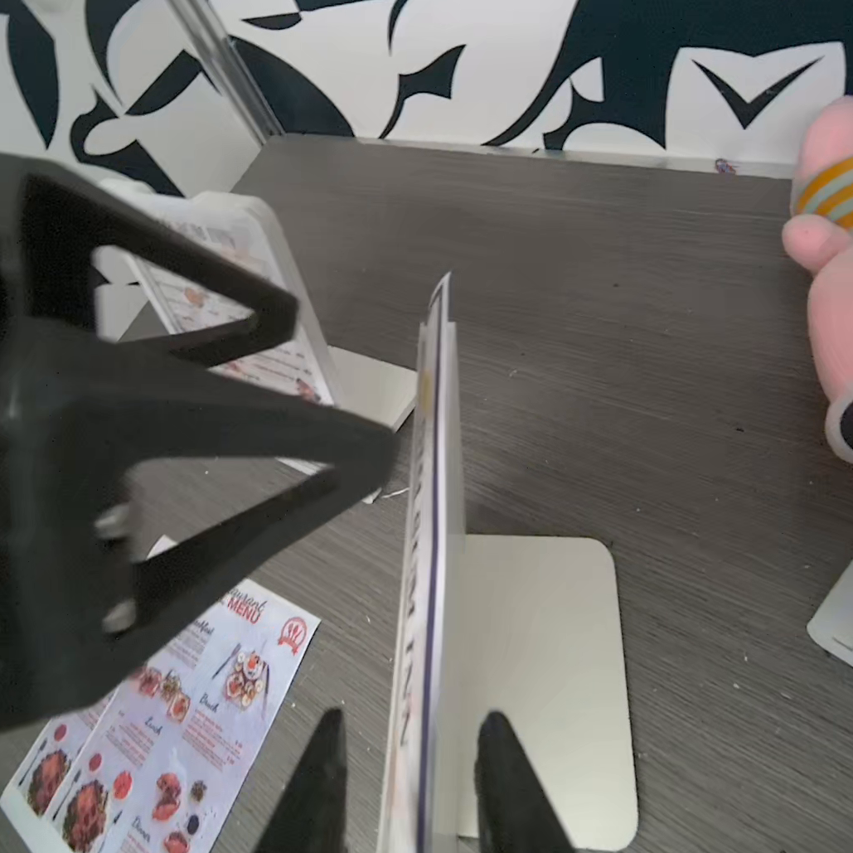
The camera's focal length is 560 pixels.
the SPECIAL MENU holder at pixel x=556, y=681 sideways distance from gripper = 6.9 cm right
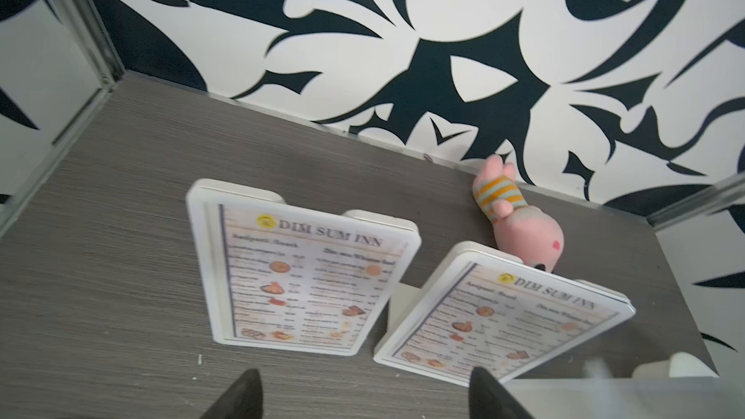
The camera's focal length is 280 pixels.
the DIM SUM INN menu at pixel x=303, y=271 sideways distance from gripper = 4.8 cm left
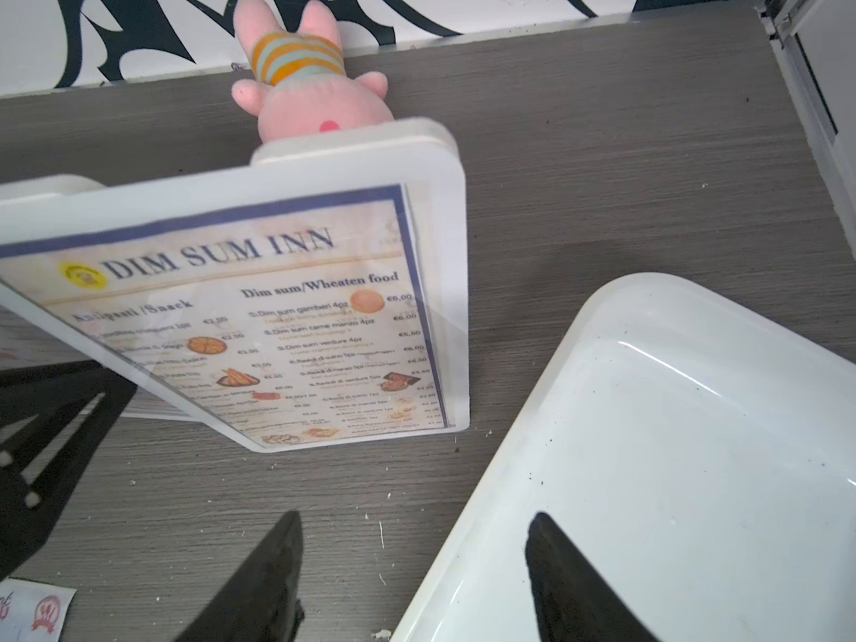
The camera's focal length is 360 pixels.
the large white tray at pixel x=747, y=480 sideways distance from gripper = 21.1 cm right
